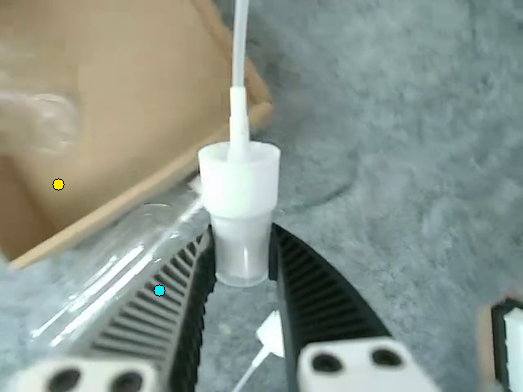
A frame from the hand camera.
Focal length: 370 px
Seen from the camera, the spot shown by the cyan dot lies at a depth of 10.0 centimetres.
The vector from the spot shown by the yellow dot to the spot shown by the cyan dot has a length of 17.2 centimetres.
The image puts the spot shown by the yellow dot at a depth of 23.5 centimetres.
